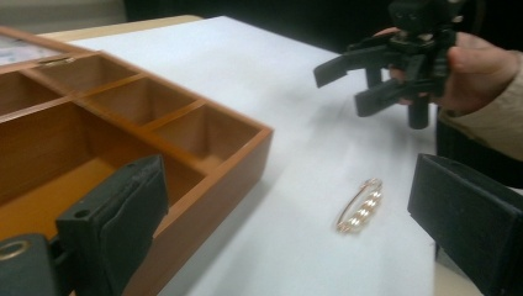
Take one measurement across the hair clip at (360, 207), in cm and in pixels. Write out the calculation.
Real size ≈ 2.0 cm
Edges: (352, 200), (371, 215)
Size in pixels = √((371 − 352)² + (215 − 200)²) = 24 px
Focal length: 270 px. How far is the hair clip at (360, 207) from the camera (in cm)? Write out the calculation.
Depth = focal length × real size ÷ size in pixels = 270 × 2.0 ÷ 24 = 22.5 cm
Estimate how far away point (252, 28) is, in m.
0.59
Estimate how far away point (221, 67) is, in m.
0.40
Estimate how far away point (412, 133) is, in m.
0.35
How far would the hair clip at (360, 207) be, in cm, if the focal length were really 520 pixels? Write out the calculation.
Depth = focal length × real size ÷ size in pixels = 520 × 2.0 ÷ 24 = 43.3 cm
